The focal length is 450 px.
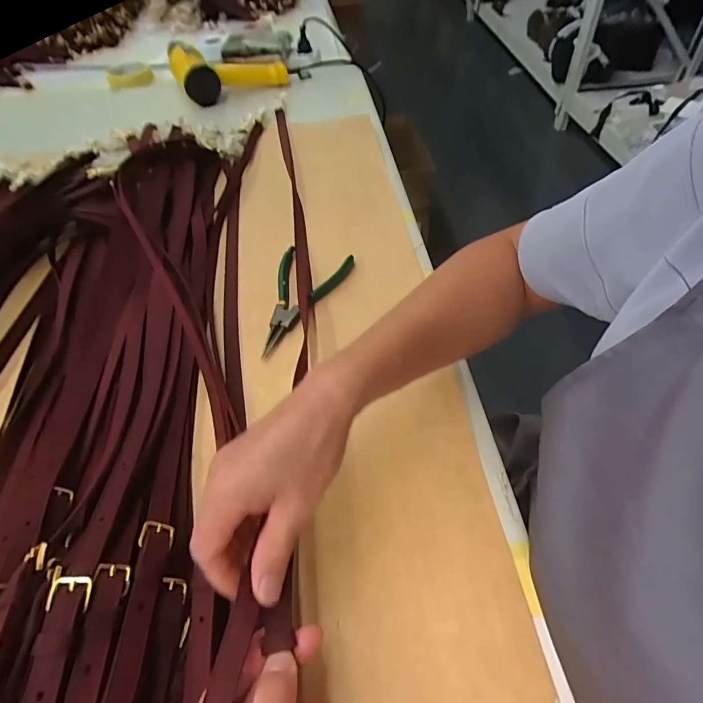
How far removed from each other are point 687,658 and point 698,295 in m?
0.153

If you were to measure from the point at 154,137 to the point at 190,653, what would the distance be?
74.7 cm

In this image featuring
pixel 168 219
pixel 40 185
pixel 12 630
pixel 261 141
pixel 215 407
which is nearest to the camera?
pixel 12 630

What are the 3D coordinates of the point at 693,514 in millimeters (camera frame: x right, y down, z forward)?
(142, 68, 188)

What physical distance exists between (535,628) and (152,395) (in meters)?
0.359

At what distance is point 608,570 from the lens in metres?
0.222

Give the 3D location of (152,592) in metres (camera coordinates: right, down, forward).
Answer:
(-0.128, 0.154, 0.292)

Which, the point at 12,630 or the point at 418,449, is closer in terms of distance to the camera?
the point at 12,630

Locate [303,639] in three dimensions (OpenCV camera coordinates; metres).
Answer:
(-0.028, 0.167, 0.263)

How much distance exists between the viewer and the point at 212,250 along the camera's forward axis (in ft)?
1.920

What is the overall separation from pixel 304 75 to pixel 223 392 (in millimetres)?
922

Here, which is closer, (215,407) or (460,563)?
(460,563)

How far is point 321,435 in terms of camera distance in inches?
10.52

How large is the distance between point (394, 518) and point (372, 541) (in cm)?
2.4

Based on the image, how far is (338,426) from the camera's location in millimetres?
273

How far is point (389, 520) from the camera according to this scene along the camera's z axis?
355 millimetres

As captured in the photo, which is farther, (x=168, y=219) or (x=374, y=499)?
(x=168, y=219)

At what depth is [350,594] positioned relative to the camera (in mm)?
322

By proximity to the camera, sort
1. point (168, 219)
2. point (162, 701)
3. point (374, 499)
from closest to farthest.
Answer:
point (162, 701), point (374, 499), point (168, 219)

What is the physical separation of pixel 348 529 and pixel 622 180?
307 millimetres

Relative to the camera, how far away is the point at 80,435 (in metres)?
0.397

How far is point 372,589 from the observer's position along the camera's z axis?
0.325 metres

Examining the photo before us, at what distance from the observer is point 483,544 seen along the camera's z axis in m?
0.335
